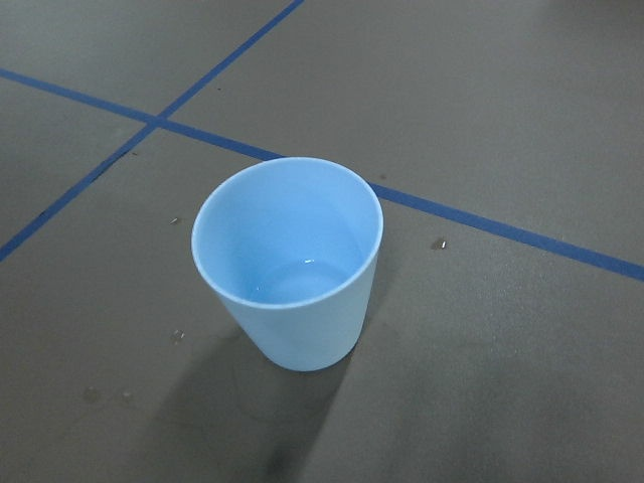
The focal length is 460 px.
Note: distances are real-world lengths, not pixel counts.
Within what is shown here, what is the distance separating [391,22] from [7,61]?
0.376 meters

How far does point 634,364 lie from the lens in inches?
8.65

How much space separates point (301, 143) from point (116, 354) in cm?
18.6

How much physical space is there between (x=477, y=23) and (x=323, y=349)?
1.177 feet

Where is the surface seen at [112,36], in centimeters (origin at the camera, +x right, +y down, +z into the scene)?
(-21.1, -20.4, 46.5)

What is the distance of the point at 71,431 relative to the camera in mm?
221

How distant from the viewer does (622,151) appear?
0.307m

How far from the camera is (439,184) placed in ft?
0.991

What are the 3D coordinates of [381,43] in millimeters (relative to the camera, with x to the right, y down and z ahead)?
(53, -176, 415)

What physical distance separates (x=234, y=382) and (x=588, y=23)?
1.386 feet

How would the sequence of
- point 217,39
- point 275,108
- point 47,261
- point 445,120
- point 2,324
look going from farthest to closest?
point 217,39, point 275,108, point 445,120, point 47,261, point 2,324

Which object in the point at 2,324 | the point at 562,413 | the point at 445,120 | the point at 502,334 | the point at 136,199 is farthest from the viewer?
the point at 445,120

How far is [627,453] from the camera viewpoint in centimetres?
19.6

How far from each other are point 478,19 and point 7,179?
1.370ft

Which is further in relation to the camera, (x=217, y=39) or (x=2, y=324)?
(x=217, y=39)

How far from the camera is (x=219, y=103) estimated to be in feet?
1.241

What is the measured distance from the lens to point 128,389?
0.231m

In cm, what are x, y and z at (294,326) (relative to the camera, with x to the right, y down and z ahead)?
(-1.0, 3.2, 17.3)

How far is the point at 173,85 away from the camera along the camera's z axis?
40.1cm

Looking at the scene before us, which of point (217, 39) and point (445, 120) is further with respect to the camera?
point (217, 39)

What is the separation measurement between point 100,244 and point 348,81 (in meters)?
0.228

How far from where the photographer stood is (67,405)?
0.229 meters

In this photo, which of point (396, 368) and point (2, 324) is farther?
point (2, 324)
